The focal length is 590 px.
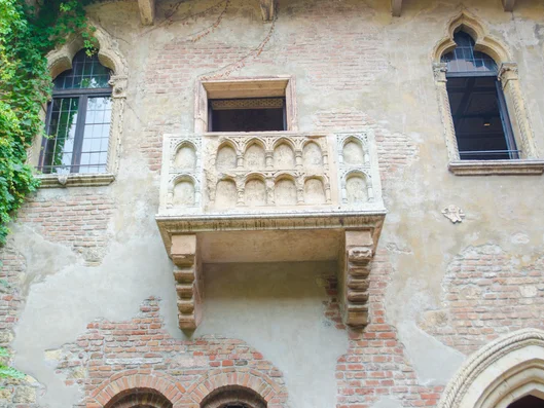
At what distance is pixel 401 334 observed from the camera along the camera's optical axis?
20.9 ft

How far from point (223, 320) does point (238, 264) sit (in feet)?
2.13

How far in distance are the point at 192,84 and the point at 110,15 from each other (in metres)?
1.76

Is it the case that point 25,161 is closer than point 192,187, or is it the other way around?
point 192,187

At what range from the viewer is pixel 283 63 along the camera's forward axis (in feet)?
26.5

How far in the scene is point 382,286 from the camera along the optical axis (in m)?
6.63

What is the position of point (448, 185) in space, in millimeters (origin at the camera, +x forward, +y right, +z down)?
(7154, 2149, -225)

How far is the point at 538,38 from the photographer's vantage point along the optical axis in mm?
8178

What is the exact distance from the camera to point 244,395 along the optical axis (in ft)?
20.4

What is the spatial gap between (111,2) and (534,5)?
6.08 meters

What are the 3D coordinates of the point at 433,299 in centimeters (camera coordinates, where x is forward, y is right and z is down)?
(655, 179, 106)

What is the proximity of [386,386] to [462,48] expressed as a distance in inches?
194

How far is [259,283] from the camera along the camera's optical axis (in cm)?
661

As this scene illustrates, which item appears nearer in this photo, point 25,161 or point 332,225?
point 332,225

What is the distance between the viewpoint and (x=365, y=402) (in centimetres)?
600

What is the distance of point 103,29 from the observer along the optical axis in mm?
8325

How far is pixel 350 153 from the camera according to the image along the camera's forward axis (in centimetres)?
629

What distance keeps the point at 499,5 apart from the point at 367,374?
18.5 ft

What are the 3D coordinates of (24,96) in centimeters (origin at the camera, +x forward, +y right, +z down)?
(760, -322, -140)

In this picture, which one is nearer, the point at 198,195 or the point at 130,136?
the point at 198,195

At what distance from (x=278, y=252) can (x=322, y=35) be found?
3.49 m
